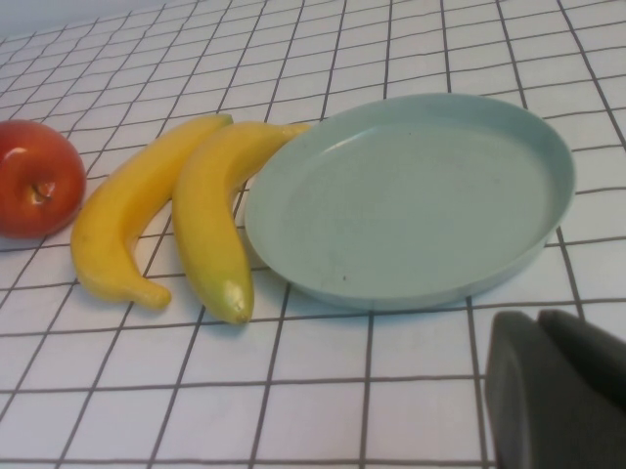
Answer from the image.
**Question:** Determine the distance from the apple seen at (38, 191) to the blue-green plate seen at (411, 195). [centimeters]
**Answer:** 24.7

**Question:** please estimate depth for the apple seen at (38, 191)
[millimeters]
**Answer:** 400

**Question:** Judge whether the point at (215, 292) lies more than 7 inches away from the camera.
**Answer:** yes

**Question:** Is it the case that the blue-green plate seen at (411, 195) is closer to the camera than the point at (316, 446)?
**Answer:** no

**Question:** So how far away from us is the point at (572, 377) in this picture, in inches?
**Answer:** 3.5

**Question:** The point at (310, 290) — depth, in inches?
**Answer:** 11.4

